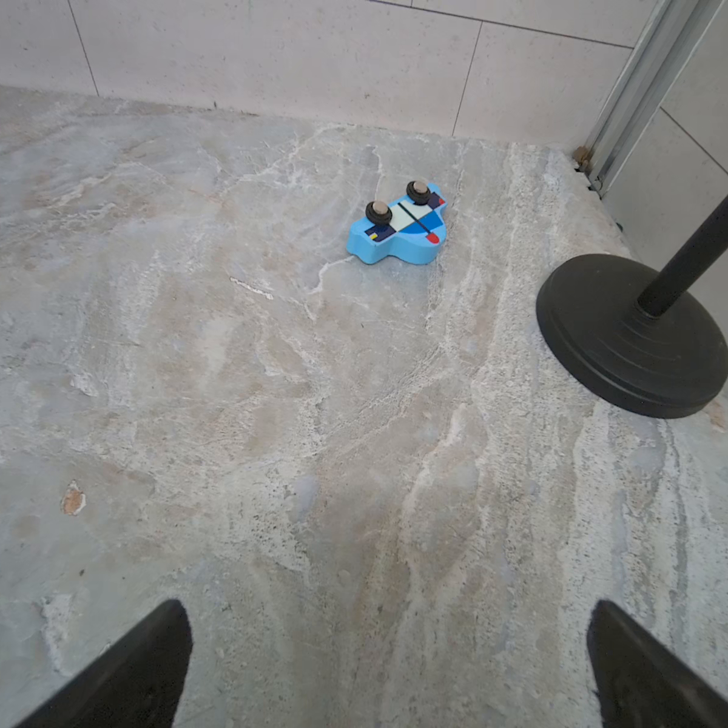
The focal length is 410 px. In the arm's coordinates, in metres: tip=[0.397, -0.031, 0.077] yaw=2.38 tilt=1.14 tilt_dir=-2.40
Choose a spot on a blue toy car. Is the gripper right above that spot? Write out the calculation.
Blue toy car: pixel (401, 229)
Spot straight below the gripper: (354, 658)
Offset right in the image ≈ 0.016 m
Offset up in the image ≈ 0.211 m
Image right, in the arm's axes = (cos(yaw), sin(yaw)) = (cos(2.38), sin(2.38)) = (-0.724, 0.690)
Image up, in the arm's axes = (-sin(yaw), cos(yaw)) = (-0.690, -0.724)
Move = offset right × image right + offset up × image up = 0.016 × (-0.724, 0.690) + 0.211 × (-0.690, -0.724) = (-0.157, -0.142) m
Goal = tip + move = (0.397, -0.031) + (-0.157, -0.142) = (0.240, -0.173) m
Length of the move = √((-0.157)² + (-0.142)²) = 0.212 m
Lined up (within 0.02 m)? 0.212 ≥ 0.02, so no
